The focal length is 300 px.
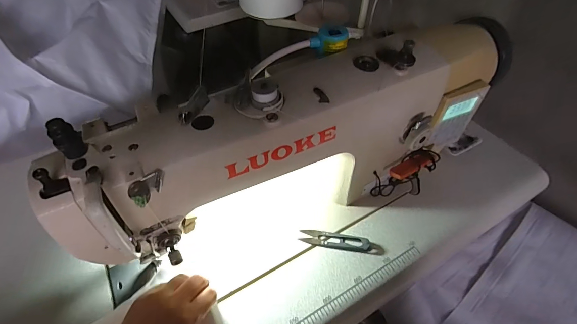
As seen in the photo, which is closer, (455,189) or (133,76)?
(455,189)

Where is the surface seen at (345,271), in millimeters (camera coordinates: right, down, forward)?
(79, 152, 421)

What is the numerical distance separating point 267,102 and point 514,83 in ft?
3.136

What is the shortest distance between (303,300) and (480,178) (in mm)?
366

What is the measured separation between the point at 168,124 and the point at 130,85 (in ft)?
2.429

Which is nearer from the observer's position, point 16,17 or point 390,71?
point 390,71

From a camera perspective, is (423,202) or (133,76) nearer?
(423,202)

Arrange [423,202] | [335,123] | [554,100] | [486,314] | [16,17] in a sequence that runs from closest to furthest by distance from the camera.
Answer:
[335,123] → [423,202] → [486,314] → [554,100] → [16,17]

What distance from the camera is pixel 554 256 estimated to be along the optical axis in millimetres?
628

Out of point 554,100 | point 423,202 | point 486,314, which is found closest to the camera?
point 423,202

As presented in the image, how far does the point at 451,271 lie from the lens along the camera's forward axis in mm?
614

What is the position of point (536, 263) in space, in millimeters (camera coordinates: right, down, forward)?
(507, 208, 620)

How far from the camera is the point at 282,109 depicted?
0.997 ft

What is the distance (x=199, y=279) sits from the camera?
0.353 m

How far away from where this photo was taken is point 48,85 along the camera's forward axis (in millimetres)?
697

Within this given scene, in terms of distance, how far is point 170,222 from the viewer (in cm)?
30.9

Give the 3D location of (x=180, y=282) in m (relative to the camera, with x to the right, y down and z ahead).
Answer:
(-0.124, 0.138, 0.347)

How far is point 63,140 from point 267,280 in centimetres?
29.1

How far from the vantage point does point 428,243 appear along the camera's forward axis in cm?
45.0

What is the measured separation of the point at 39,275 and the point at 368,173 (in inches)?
18.92

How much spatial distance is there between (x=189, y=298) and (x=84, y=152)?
187mm

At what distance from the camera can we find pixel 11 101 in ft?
2.451

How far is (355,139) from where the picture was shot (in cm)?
36.8
